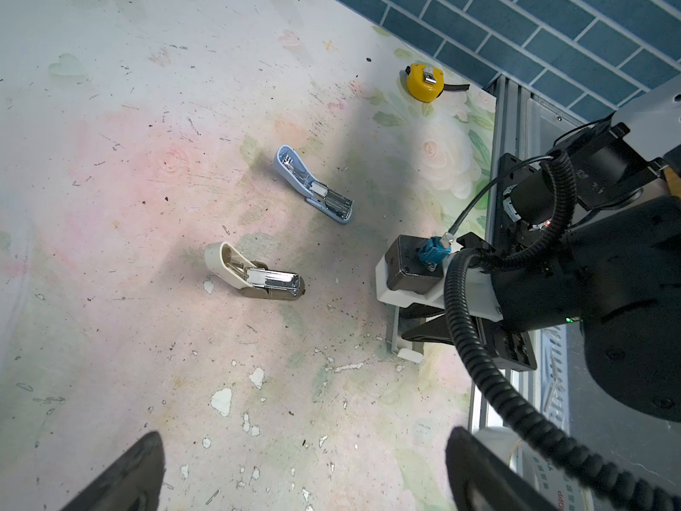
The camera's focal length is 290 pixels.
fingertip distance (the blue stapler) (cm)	28.6
